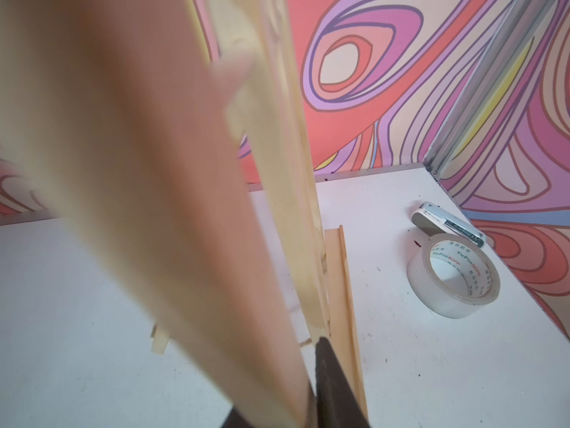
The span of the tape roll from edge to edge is 10.9 cm.
